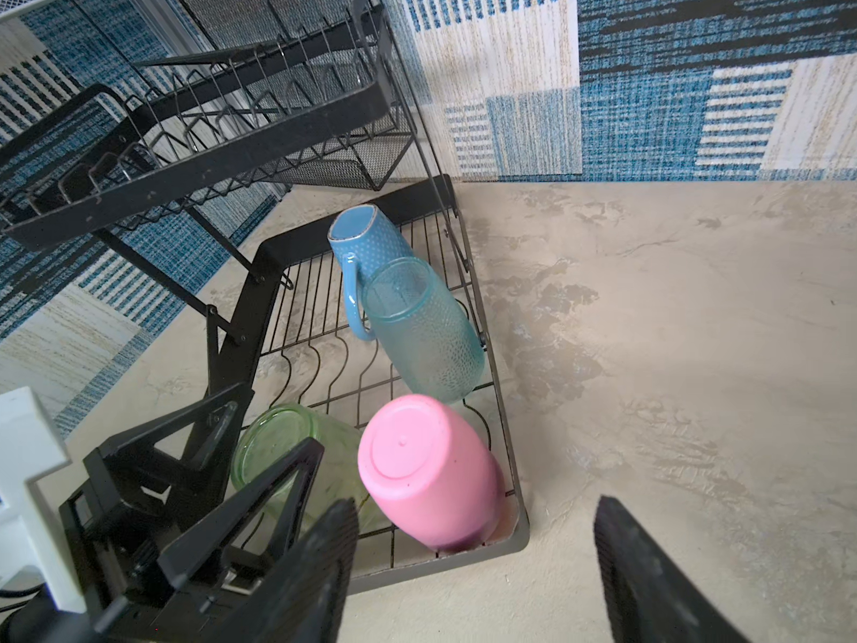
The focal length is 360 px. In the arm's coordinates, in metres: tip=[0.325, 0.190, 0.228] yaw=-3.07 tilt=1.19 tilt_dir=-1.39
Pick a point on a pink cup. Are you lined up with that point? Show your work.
Pink cup: pixel (430, 472)
Where the gripper would land if lowered vertically: (557, 605)
Gap right in the picture ~ -0.051 m
Gap up in the picture ~ 0.048 m
Picture right, in the arm's axes = (cos(yaw), sin(yaw)) = (cos(-3.07), sin(-3.07)) = (-0.997, -0.072)
Picture up, in the arm's axes = (-sin(yaw), cos(yaw)) = (0.072, -0.997)
Move = gap right * picture right + gap up * picture up = -0.051 * (-0.997, -0.072) + 0.048 * (0.072, -0.997) = (0.054, -0.044) m
Target = tip + move = (0.325, 0.190) + (0.054, -0.044) = (0.379, 0.146) m
Length of the move = sqrt(0.054**2 + (-0.044)**2) = 0.070 m
Lined up (within 0.02 m)? 0.070 >= 0.02, so no
